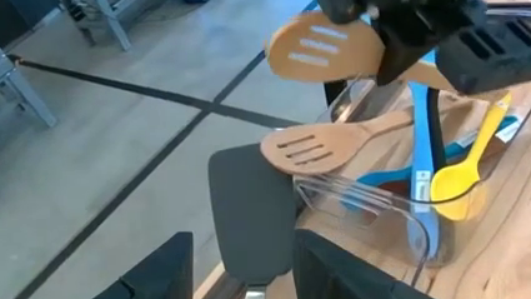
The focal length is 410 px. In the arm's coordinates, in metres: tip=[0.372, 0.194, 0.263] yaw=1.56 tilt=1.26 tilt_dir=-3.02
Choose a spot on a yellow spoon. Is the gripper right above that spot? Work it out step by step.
Yellow spoon: pixel (459, 175)
Where the gripper would land: below the image
Error right in the image ≈ 0.144 m
Error up in the image ≈ 0.206 m
Image right, in the arm's axes = (cos(yaw), sin(yaw)) = (cos(1.56), sin(1.56)) = (0.011, 1.000)
Image up, in the arm's axes = (-sin(yaw), cos(yaw)) = (-1.000, 0.011)
Move = error right * image right + error up * image up = 0.144 * (0.011, 1.000) + 0.206 * (-1.000, 0.011) = (-0.204, 0.146) m
Goal = tip + move = (0.372, 0.194) + (-0.204, 0.146) = (0.168, 0.340) m
Length of the move = sqrt((-0.204)^2 + 0.146^2) = 0.251 m
Lined up (within 0.02 m)? 0.251 >= 0.02, so no
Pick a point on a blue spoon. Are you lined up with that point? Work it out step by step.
Blue spoon: pixel (422, 164)
Where the gripper would land: below the image
Error right in the image ≈ 0.123 m
Error up in the image ≈ 0.228 m
Image right, in the arm's axes = (cos(yaw), sin(yaw)) = (cos(1.56), sin(1.56)) = (0.011, 1.000)
Image up, in the arm's axes = (-sin(yaw), cos(yaw)) = (-1.000, 0.011)
Move = error right * image right + error up * image up = 0.123 * (0.011, 1.000) + 0.228 * (-1.000, 0.011) = (-0.227, 0.126) m
Goal = tip + move = (0.372, 0.194) + (-0.227, 0.126) = (0.145, 0.320) m
Length of the move = sqrt((-0.227)^2 + 0.126^2) = 0.260 m
Lined up (within 0.02 m)? 0.260 >= 0.02, so no
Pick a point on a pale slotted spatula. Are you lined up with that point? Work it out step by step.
Pale slotted spatula: pixel (309, 148)
Where the gripper would land: below the image
Error right in the image ≈ 0.027 m
Error up in the image ≈ 0.214 m
Image right, in the arm's axes = (cos(yaw), sin(yaw)) = (cos(1.56), sin(1.56)) = (0.011, 1.000)
Image up, in the arm's axes = (-sin(yaw), cos(yaw)) = (-1.000, 0.011)
Move = error right * image right + error up * image up = 0.027 * (0.011, 1.000) + 0.214 * (-1.000, 0.011) = (-0.214, 0.029) m
Goal = tip + move = (0.372, 0.194) + (-0.214, 0.029) = (0.158, 0.223) m
Length of the move = sqrt((-0.214)^2 + 0.029^2) = 0.216 m
Lined up (within 0.02 m)? 0.216 >= 0.02, so no
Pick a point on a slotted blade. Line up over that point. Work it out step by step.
Slotted blade: pixel (320, 51)
Where the gripper would land: below the image
Error right in the image ≈ 0.053 m
Error up in the image ≈ 0.211 m
Image right, in the arm's axes = (cos(yaw), sin(yaw)) = (cos(1.56), sin(1.56)) = (0.011, 1.000)
Image up, in the arm's axes = (-sin(yaw), cos(yaw)) = (-1.000, 0.011)
Move = error right * image right + error up * image up = 0.053 * (0.011, 1.000) + 0.211 * (-1.000, 0.011) = (-0.210, 0.055) m
Goal = tip + move = (0.372, 0.194) + (-0.210, 0.055) = (0.162, 0.249) m
Length of the move = sqrt((-0.210)^2 + 0.055^2) = 0.217 m
Lined up already (within 0.02 m)? 0.217 >= 0.02, so no
